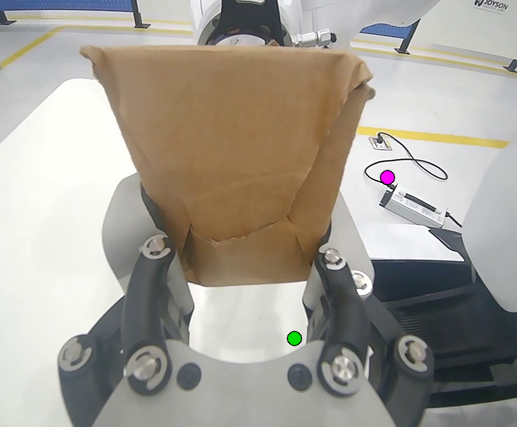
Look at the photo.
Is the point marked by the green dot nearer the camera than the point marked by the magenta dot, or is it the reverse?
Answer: The point marked by the green dot.
